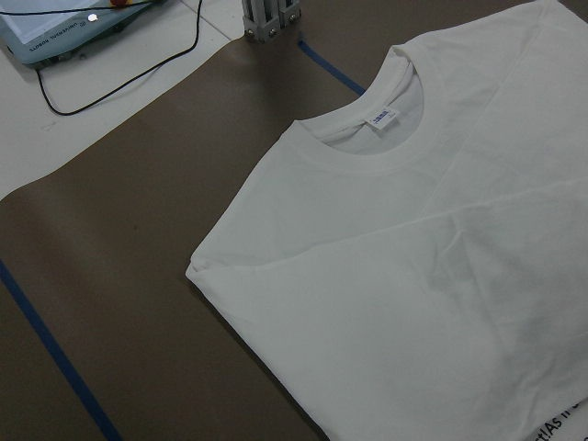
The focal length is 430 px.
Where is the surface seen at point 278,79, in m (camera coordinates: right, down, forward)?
(-0.018, -0.164, 0.488)

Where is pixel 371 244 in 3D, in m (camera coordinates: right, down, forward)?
(0.072, 0.020, 0.398)

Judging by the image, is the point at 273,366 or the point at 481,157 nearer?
the point at 273,366

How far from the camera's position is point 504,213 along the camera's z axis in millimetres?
402

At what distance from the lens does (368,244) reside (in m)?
0.399

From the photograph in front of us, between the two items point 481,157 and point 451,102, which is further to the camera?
point 451,102

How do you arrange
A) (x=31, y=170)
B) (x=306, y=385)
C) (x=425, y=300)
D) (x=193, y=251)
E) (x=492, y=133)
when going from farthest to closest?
1. (x=31, y=170)
2. (x=492, y=133)
3. (x=193, y=251)
4. (x=425, y=300)
5. (x=306, y=385)

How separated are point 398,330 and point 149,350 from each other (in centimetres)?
21.5

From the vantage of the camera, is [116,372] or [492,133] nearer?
[116,372]

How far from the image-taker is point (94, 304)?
1.282ft

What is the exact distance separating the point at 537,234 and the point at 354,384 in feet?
0.708

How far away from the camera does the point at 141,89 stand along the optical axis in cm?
63.2

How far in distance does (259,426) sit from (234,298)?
0.353ft

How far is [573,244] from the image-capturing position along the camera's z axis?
385 mm

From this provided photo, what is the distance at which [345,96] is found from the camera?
474 millimetres

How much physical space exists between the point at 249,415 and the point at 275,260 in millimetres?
133

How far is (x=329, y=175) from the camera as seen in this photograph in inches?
17.00

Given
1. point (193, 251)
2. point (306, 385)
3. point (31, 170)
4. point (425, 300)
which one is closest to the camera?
point (306, 385)

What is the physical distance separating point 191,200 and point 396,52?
0.288 m

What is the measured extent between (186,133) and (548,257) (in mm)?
377

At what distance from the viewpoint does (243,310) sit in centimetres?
37.9

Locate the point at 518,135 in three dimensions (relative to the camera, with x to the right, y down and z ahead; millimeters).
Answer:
(230, -90, 439)

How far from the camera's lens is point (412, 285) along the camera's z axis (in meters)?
0.379
